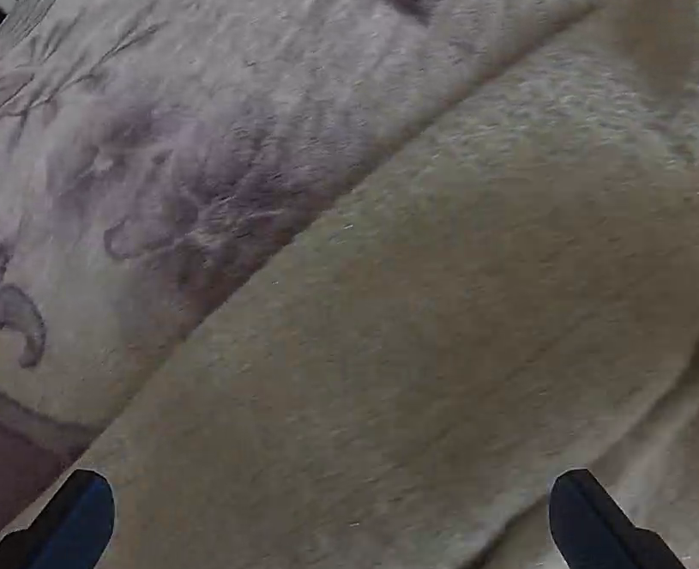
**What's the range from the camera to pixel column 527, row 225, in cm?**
17.6 cm.

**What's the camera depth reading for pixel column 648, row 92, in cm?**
18.2 cm.

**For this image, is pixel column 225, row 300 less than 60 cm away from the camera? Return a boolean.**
True

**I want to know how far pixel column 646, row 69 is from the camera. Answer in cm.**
18.7 cm.

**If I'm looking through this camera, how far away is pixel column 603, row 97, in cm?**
19.1 cm.

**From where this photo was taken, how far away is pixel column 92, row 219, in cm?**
31.1 cm.

